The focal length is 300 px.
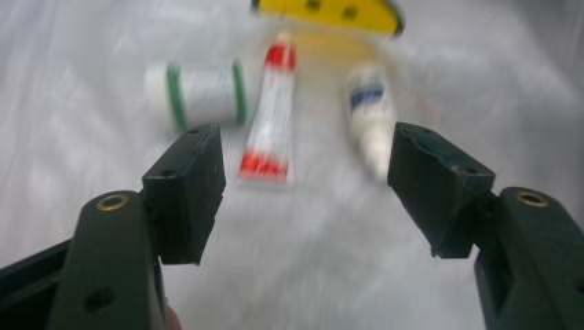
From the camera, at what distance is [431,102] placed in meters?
0.231

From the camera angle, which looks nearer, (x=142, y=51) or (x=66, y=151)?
(x=66, y=151)

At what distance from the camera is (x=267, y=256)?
0.154m

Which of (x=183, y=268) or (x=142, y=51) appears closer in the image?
(x=183, y=268)

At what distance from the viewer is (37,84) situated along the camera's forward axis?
207mm

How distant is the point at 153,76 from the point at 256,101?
6.7 cm

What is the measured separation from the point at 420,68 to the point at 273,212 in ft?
0.607

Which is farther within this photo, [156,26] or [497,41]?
[497,41]

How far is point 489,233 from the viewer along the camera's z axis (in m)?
0.072

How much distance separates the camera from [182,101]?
0.178 m

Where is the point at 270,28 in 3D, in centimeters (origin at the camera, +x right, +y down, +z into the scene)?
(-1.8, -12.3, 26.7)

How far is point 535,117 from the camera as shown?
0.757ft

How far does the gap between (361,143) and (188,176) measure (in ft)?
0.474

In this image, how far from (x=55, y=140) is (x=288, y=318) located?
0.565 feet

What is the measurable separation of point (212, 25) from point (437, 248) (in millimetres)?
254

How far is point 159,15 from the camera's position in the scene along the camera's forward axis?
0.261 meters

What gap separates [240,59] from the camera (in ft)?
0.772

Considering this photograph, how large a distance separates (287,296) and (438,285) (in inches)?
3.10

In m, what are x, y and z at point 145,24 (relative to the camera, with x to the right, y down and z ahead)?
(-0.125, -0.121, 0.254)

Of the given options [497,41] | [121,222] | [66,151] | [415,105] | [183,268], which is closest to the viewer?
[121,222]

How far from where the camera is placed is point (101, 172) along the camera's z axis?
0.562 feet

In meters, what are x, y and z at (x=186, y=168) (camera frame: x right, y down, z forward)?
(-0.027, 0.001, 0.076)

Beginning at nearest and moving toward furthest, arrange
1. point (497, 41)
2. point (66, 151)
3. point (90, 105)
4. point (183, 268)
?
point (183, 268), point (66, 151), point (90, 105), point (497, 41)
